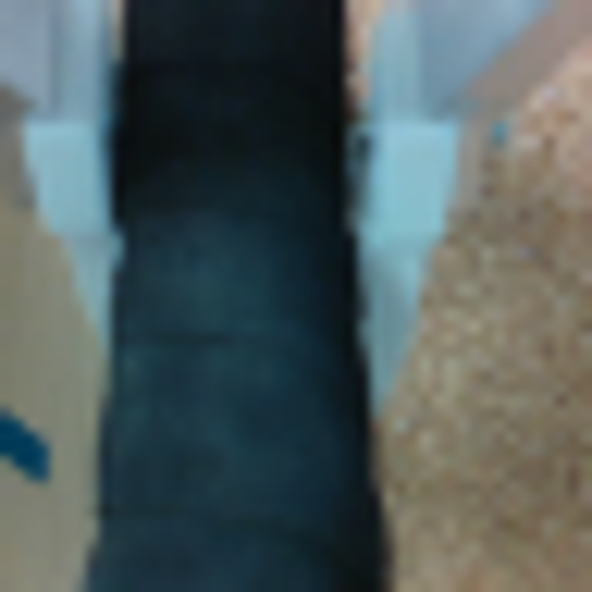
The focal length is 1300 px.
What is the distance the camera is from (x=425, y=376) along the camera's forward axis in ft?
0.919

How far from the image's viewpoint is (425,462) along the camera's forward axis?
0.890 feet

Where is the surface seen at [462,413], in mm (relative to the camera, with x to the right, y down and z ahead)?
(35, 25, 274)

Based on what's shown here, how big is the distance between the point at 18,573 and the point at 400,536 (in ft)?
0.368

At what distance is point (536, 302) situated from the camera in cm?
28.1

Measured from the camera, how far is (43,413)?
18.4 centimetres

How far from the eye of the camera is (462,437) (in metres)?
0.272

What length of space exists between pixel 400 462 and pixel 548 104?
9.1 cm

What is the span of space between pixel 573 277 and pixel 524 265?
1.1 centimetres

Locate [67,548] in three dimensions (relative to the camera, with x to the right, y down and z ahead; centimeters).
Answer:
(-3.3, 3.6, 18.4)

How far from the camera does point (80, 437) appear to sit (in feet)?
0.635

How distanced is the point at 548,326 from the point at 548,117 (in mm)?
52

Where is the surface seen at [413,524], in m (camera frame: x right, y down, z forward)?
(0.024, 0.047, 0.266)

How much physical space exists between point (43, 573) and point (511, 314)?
0.137 m

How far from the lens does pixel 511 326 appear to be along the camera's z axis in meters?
0.279

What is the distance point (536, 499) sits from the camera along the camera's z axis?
261 millimetres

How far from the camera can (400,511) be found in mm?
268
